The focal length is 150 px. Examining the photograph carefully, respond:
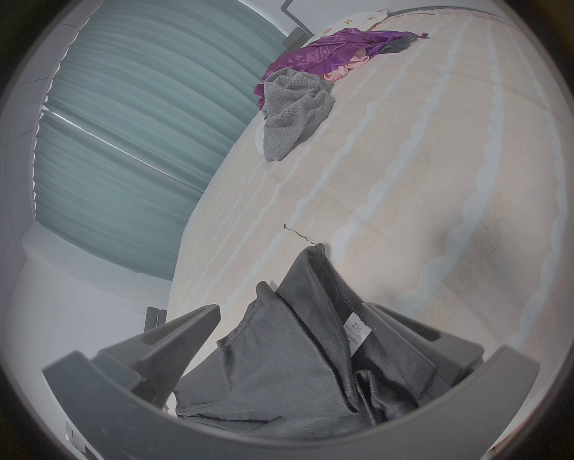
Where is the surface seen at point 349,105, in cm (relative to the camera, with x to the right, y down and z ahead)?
(10.4, -20.8, 20.4)

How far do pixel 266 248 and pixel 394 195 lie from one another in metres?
0.170

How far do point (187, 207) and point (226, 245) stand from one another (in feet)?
5.001

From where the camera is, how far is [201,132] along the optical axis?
3.678 ft

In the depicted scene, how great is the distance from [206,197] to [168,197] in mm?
836

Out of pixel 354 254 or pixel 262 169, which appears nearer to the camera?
pixel 354 254

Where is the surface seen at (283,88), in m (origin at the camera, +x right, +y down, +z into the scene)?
(-0.006, -0.259, 0.223)

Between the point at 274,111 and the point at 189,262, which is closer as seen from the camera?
the point at 274,111

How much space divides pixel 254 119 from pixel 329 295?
46.04 inches

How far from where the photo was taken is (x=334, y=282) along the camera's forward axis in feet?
0.405

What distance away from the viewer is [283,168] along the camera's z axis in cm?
27.2

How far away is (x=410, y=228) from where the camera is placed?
0.098 metres

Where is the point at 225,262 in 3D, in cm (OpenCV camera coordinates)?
(-12.6, 6.7, 30.5)

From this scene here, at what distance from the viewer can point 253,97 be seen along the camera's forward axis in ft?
3.584

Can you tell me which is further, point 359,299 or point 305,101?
point 305,101

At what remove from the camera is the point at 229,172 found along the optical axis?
65.8cm

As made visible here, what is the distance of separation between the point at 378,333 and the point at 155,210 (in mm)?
1979

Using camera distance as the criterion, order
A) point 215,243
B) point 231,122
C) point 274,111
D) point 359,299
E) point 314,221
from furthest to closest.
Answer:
point 231,122
point 215,243
point 274,111
point 314,221
point 359,299

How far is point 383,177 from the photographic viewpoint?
0.127 meters

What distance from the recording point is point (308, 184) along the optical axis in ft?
0.669

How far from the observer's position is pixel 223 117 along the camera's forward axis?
3.658 feet

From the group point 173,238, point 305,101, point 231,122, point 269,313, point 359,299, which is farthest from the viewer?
point 173,238

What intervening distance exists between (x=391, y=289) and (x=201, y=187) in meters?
1.701
